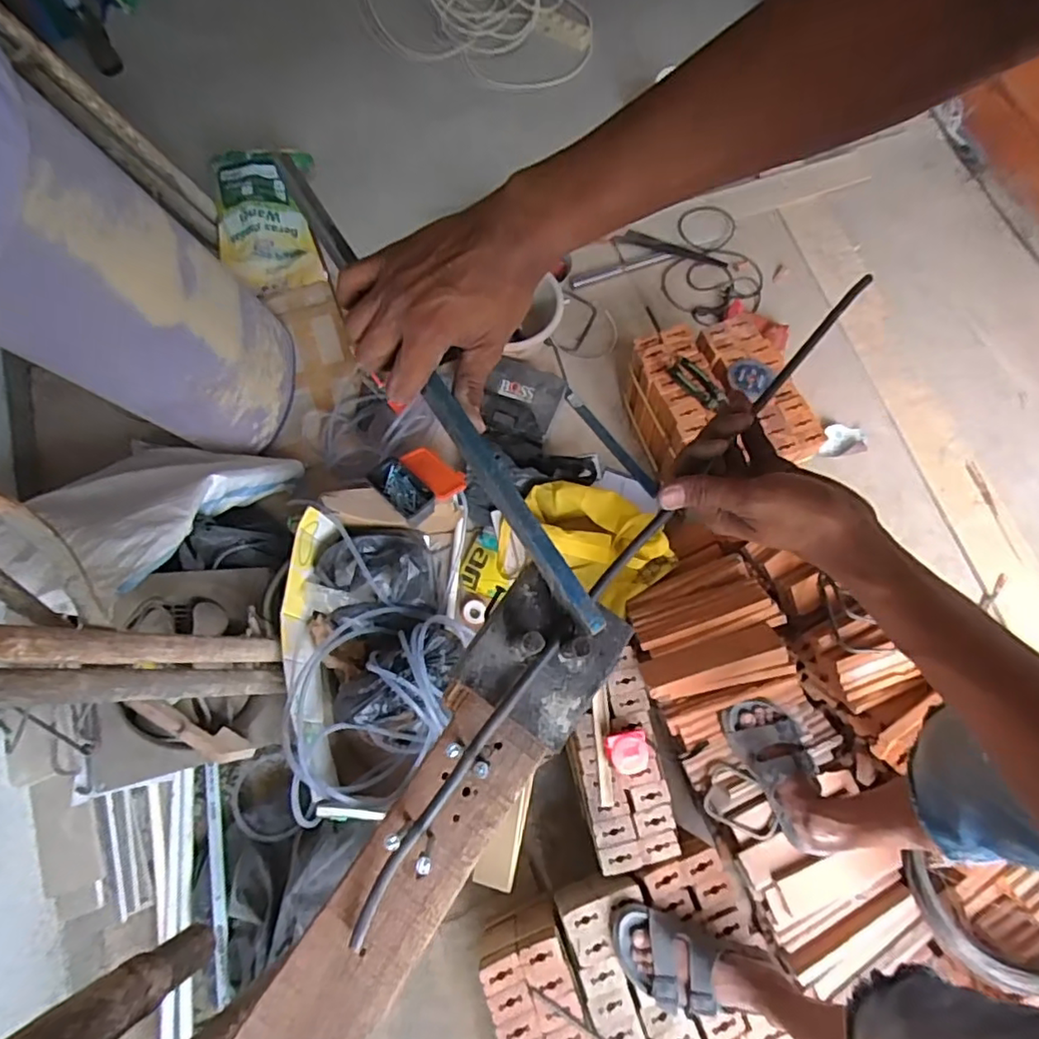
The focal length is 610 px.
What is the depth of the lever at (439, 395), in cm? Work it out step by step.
Opposite edges: (275, 154), (598, 633)
True size ≈ 36.1 cm
Size in the image = sqrt((598 - 275)^2 + (633 - 154)^2) = 578 px
Depth = focal length * true size / size in the image = 610 * 36.1 / 578 = 38.1 cm
